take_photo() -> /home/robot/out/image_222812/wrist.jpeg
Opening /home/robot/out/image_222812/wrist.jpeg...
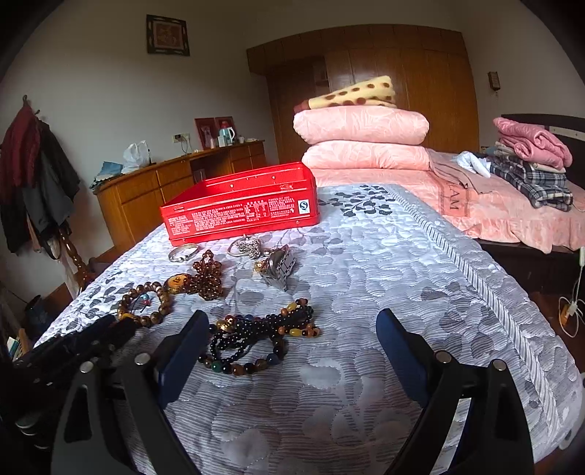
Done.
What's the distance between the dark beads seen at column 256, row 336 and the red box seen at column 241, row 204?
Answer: 20.6 cm
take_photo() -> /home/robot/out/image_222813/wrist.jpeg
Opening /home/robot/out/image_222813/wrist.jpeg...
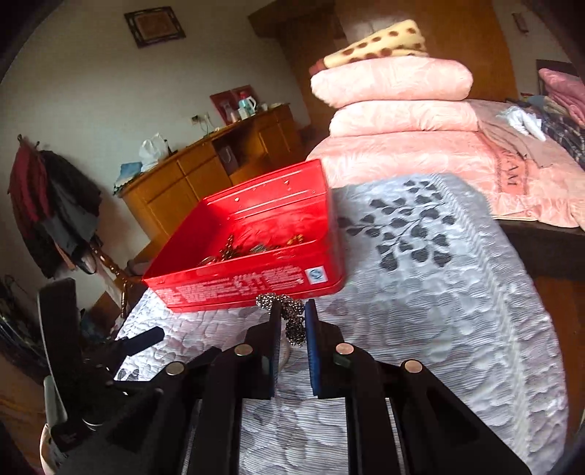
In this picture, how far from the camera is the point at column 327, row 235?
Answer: 18.4 cm
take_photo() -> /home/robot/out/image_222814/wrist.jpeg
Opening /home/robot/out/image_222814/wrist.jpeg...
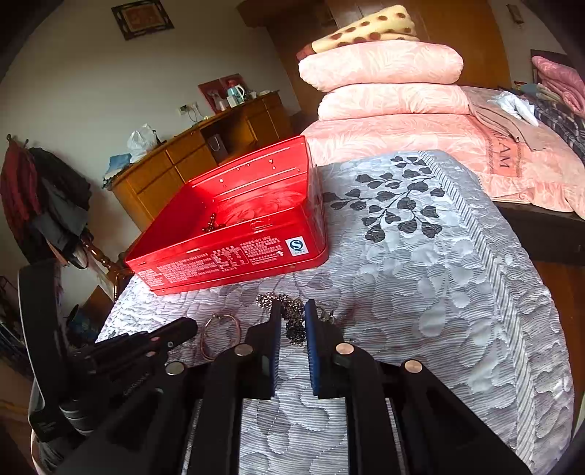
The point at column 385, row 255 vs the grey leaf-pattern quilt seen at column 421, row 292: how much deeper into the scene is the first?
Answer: 3.9 cm
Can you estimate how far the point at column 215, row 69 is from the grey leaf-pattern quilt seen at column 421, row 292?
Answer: 312.9 cm
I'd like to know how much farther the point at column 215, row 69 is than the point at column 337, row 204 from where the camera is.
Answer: 174.4 cm
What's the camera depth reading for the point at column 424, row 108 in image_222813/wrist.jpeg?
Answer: 59.8 cm
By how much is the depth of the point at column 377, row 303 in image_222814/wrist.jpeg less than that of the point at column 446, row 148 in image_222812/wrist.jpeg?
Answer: 240.1 cm
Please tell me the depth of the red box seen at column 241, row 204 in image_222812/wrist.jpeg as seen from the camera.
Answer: 30.6 cm
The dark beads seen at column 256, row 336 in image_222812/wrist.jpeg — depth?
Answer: 14.6 cm
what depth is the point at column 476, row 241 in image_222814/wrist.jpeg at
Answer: 15.8 cm
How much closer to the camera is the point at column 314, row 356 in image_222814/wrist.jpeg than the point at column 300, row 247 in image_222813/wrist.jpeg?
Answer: 10.8 cm
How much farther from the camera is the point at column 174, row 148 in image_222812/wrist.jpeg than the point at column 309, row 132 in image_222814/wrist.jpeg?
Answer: 125.5 cm
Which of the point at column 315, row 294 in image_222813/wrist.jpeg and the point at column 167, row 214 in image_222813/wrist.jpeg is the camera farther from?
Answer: the point at column 167, row 214 in image_222813/wrist.jpeg
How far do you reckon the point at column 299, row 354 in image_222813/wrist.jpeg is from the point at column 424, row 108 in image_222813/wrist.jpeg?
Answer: 87.8 cm
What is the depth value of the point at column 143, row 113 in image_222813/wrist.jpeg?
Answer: 147.1 cm
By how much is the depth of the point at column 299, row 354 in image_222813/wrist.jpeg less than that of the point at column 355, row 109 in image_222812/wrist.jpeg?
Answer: 68.4 cm
